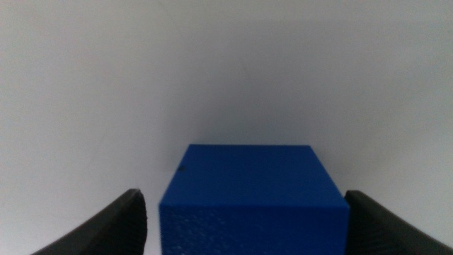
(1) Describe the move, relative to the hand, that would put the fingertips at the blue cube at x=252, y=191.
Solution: Right by 0.2 centimeters / up by 2.3 centimeters / back by 2.2 centimeters.
